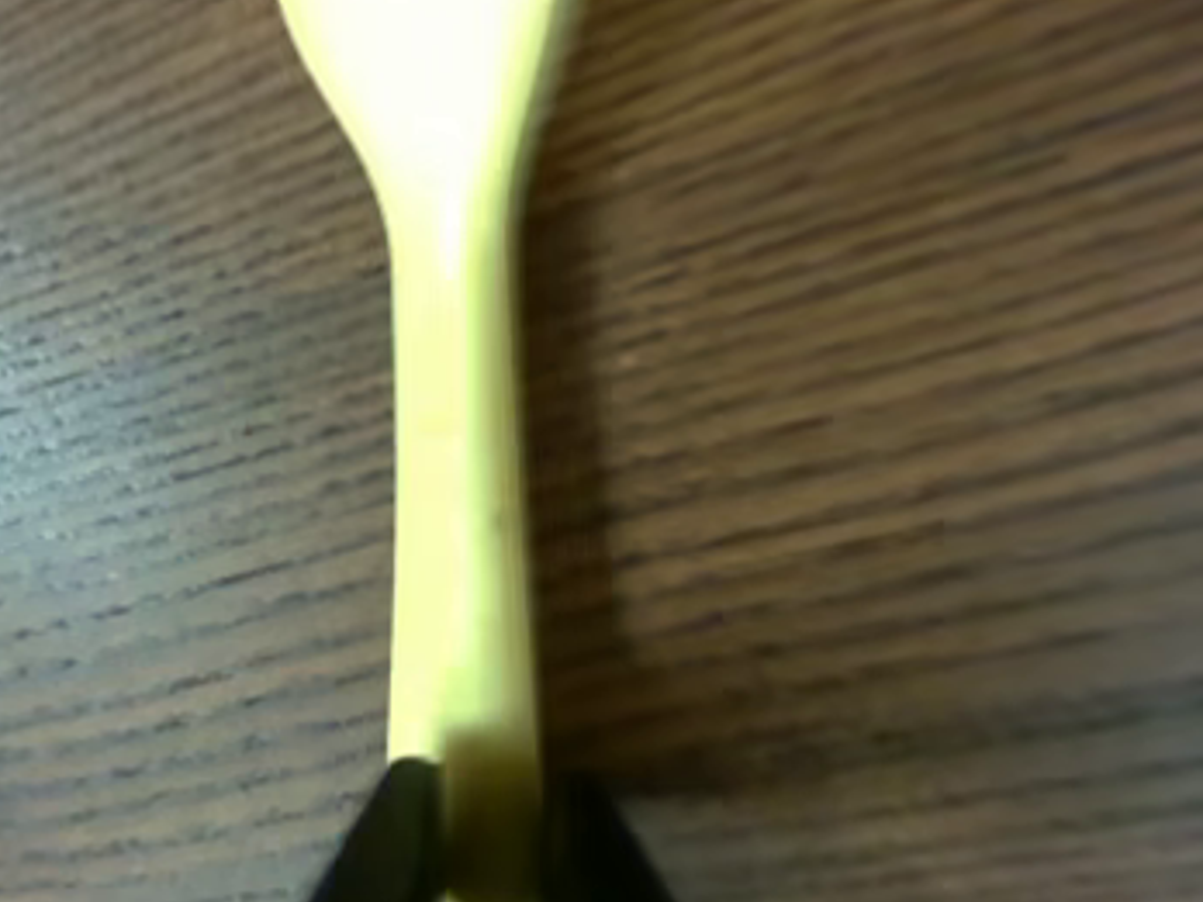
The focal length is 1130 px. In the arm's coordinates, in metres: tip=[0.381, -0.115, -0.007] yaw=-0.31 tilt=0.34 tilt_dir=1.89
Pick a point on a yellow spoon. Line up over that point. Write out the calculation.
Yellow spoon: at (430, 195)
Spot straight below the gripper: (498, 790)
Offset right in the picture ≈ -0.007 m
Offset up in the picture ≈ 0.051 m
Picture right, in the arm's axes = (cos(yaw), sin(yaw)) = (cos(-0.31), sin(-0.31)) = (0.952, -0.305)
Picture up, in the arm's axes = (-sin(yaw), cos(yaw)) = (0.305, 0.952)
Move = offset right × picture right + offset up × picture up = -0.007 × (0.952, -0.305) + 0.051 × (0.305, 0.952) = (0.009, 0.051) m
Goal = tip + move = (0.381, -0.115) + (0.009, 0.051) = (0.390, -0.064) m
Length of the move = √(0.009² + 0.051²) = 0.052 m
Lined up before moving (within 0.02 m)? 0.052 ≥ 0.02, so no
